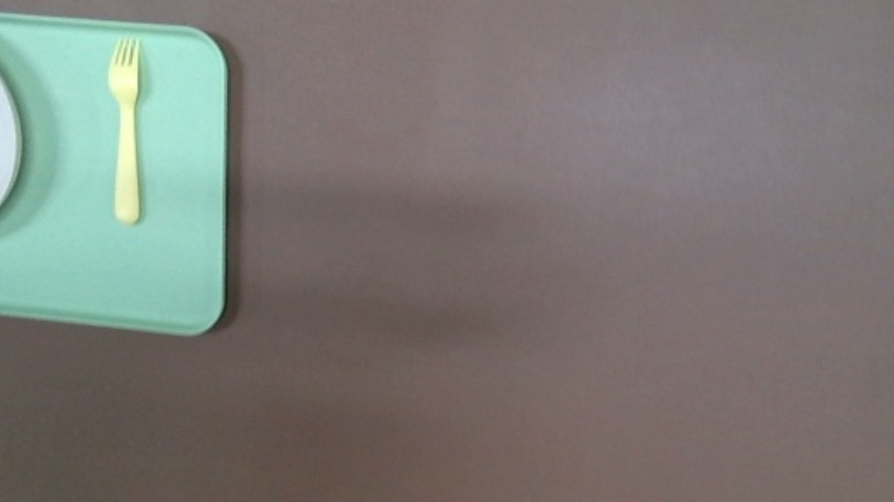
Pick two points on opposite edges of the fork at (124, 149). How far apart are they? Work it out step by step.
Physical size ≈ 15.7 cm
Edges: (124, 39), (124, 223)
Apparent size = 223 − 39 = 184 px
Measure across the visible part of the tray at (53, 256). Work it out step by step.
Physical size ≈ 26.9 cm
Edges: (82, 323), (87, 21)
Apparent size = √((87 − 82)² + (323 − 21)²) = 302 px
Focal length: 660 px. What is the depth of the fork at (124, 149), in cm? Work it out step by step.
Depth = focal length × physical size / apparent size = 660 × 15.7 / 184 = 56.3 cm
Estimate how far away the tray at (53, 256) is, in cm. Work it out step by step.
Depth = focal length × physical size / apparent size = 660 × 26.9 / 302 = 58.8 cm
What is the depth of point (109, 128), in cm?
57.1
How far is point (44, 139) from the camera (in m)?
0.578
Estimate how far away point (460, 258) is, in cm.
56.6
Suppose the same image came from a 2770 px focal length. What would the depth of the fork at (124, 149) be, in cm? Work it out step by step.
Depth = focal length × physical size / apparent size = 2770 × 15.7 / 184 = 236.4 cm
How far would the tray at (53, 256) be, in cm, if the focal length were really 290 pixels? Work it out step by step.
Depth = focal length × physical size / apparent size = 290 × 26.9 / 302 = 25.8 cm
